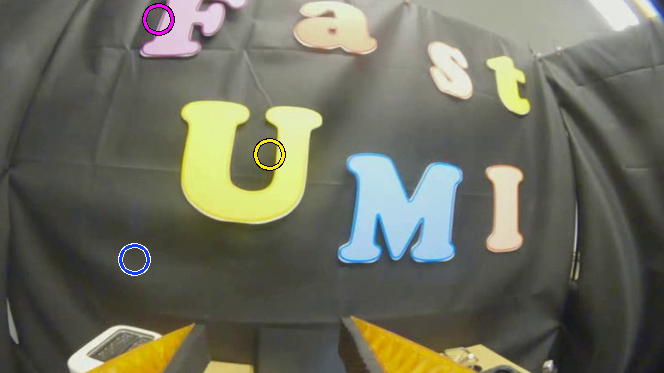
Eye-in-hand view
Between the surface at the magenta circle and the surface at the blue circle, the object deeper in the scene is the surface at the magenta circle.
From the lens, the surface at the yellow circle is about 736 millimetres away.
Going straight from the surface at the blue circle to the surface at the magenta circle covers 846 millimetres.
